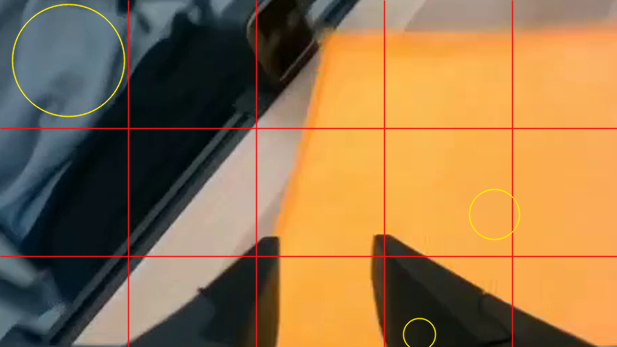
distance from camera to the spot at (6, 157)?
approx. 541 millimetres

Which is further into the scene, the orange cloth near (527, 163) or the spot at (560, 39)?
the spot at (560, 39)

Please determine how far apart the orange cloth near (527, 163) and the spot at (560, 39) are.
approx. 79 millimetres

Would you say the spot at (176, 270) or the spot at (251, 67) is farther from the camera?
the spot at (251, 67)

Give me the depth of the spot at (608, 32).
approx. 222 millimetres

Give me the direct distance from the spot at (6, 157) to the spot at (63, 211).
approx. 103 millimetres

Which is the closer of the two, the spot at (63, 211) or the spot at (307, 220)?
the spot at (307, 220)

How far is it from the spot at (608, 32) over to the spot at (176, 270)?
approx. 240 millimetres

